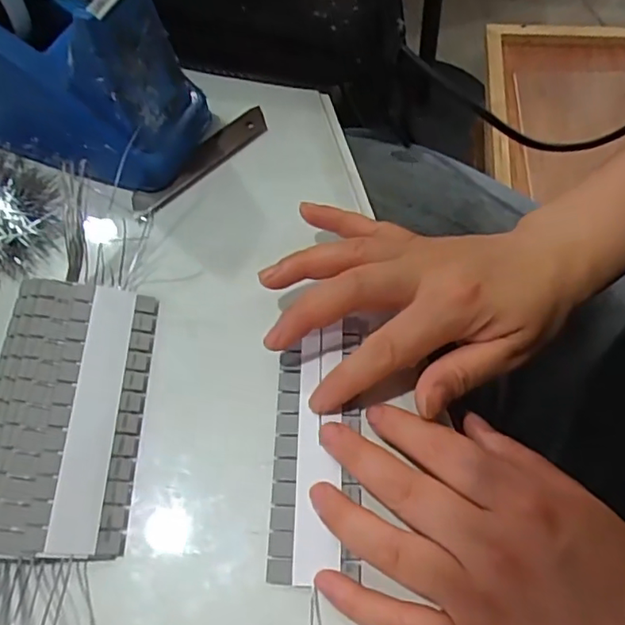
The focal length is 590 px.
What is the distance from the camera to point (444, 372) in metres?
0.259

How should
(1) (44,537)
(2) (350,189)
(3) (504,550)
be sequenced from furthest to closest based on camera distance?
(2) (350,189), (1) (44,537), (3) (504,550)

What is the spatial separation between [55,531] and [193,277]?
0.140 metres

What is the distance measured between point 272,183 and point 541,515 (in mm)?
227

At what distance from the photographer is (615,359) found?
0.404 meters

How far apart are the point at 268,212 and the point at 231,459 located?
0.466ft

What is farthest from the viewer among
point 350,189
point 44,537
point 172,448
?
point 350,189

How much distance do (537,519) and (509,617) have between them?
0.036m

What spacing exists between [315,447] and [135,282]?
0.134 m

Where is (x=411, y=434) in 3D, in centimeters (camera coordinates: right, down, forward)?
(4.2, 5.2, 25.1)

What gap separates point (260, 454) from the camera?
272 millimetres

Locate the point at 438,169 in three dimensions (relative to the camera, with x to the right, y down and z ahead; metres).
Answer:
(0.088, -0.100, 0.409)

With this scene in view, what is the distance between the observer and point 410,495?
9.30 inches

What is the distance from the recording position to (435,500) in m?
0.233

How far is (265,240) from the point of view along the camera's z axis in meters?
0.329

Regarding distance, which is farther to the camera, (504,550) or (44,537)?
(44,537)

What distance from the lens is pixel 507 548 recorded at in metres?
0.218

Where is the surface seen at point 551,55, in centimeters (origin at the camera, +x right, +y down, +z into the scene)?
(34.1, -36.5, 83.4)

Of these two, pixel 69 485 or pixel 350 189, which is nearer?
pixel 69 485

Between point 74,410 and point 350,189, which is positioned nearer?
point 74,410

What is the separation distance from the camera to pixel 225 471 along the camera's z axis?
0.881 feet

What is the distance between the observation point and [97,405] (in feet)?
0.904

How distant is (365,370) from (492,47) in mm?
717
